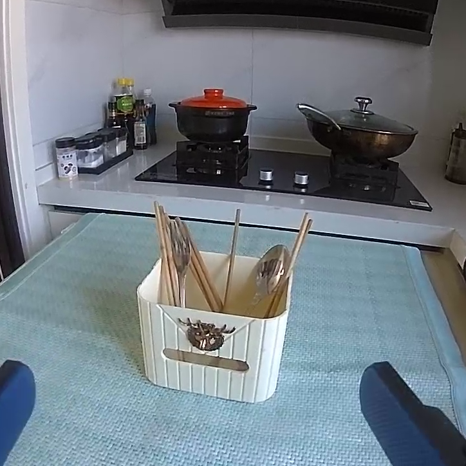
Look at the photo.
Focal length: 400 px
Q1. Let me check the distance from the red-lidded black pot at x=210, y=118 to the chopstick at x=228, y=269. (in inches) Format: JSON
A1. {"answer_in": 25.9}

Q2. narrower than 4 inches, the red-lidded black pot at x=210, y=118? Format: JSON
A2. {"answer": false}

